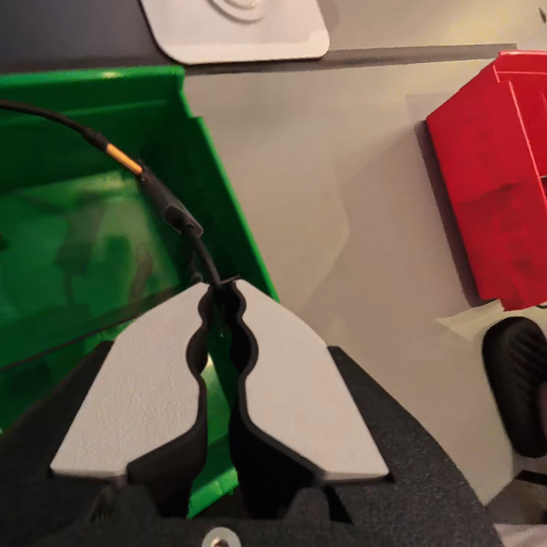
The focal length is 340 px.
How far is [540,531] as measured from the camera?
0.420 metres

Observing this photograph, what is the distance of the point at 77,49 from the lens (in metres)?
0.307

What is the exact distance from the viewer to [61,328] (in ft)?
0.811

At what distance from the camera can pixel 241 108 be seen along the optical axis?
1.263 feet

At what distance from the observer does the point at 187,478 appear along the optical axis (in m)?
0.068

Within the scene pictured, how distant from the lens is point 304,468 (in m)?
0.062

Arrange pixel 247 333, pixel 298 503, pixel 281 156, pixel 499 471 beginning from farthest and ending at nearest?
pixel 499 471 > pixel 281 156 > pixel 247 333 > pixel 298 503

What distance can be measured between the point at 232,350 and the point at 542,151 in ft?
2.218

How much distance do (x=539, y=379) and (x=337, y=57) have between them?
19.98 inches

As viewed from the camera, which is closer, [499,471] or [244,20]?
[244,20]

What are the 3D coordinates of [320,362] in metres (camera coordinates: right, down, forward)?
(0.012, 0.024, 0.090)

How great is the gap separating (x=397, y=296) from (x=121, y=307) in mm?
326

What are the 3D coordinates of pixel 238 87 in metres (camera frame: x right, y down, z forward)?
(-0.042, -0.196, 0.389)

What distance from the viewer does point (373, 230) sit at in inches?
17.58

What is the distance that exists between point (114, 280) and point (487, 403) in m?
0.497

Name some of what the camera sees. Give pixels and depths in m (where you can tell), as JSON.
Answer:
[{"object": "orange-tipped cable", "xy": [122, 160]}, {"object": "black hub", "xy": [178, 214], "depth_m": 0.161}]

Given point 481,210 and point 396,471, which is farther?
point 481,210

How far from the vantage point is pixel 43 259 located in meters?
0.253
